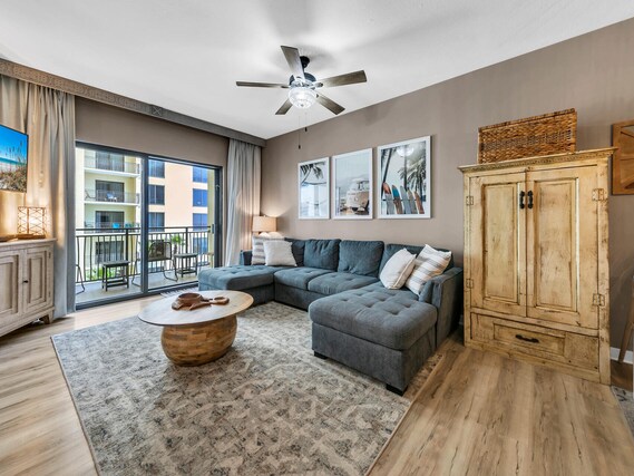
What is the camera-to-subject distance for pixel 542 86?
8.11 ft

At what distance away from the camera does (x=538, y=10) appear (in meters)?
2.01

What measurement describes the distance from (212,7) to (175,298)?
2315mm

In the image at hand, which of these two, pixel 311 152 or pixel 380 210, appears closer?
pixel 380 210

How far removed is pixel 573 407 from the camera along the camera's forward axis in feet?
5.29

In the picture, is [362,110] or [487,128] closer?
[487,128]

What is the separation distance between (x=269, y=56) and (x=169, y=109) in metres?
2.10

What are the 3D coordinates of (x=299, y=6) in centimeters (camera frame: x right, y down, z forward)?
(-13, -171, 199)

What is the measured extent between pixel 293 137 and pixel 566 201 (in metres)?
3.90

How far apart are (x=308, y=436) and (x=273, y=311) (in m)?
2.02

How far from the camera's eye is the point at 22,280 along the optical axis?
2.63 metres

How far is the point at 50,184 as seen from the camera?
310 centimetres

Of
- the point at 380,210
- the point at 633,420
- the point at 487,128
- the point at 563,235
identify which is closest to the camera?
the point at 633,420

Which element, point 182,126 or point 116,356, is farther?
point 182,126

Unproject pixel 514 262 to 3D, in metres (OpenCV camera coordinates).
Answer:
(1.62, 0.20, 2.18)

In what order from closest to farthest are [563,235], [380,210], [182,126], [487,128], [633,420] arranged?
[633,420], [563,235], [487,128], [380,210], [182,126]

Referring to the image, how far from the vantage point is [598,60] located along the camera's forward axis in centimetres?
221

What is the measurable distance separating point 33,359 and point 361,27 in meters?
3.81

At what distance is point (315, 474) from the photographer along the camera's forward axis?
120 centimetres

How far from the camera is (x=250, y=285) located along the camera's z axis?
11.3 ft

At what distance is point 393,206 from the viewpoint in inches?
139

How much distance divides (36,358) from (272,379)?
2027mm

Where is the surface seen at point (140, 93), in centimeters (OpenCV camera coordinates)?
(-218, -180, 338)
